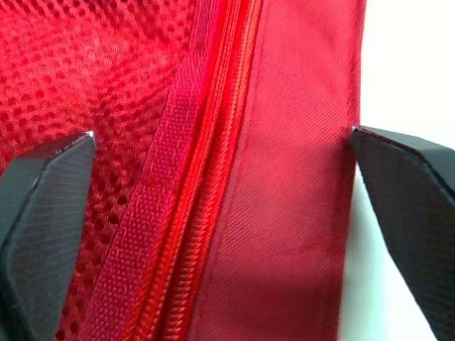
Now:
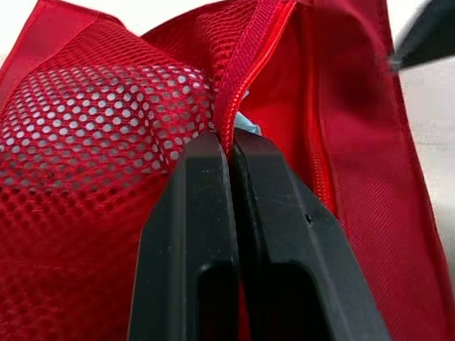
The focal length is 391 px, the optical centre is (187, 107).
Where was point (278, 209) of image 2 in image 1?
on the gripper
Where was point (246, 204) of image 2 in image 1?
on the gripper
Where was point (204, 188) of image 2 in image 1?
on the gripper
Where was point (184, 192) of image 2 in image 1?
on the gripper
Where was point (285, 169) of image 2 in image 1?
on the gripper
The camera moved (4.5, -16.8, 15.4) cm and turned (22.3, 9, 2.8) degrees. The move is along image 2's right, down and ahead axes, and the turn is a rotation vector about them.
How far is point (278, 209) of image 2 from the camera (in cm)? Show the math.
Same point in image 1: it moves with the camera, so can't triangulate
Depth by eye: about 6.3 cm
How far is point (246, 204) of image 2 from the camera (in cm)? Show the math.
Same point in image 1: it moves with the camera, so can't triangulate
Depth by eye: about 6.6 cm
